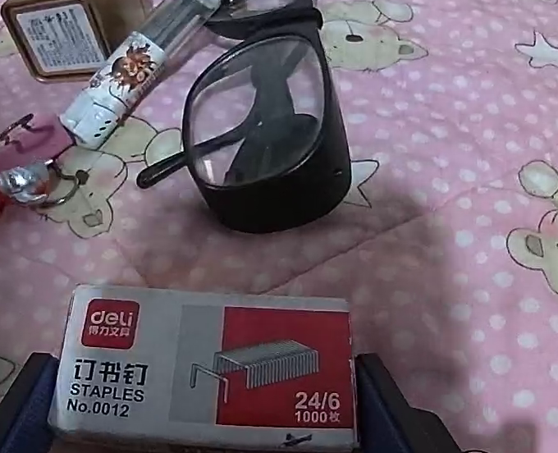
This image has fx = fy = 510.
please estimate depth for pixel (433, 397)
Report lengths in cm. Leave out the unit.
11.9
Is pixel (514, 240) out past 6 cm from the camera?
Yes
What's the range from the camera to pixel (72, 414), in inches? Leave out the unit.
3.8
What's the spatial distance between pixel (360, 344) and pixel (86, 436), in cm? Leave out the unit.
7.1
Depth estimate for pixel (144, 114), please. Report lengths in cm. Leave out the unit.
18.7
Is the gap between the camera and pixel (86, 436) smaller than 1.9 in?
No
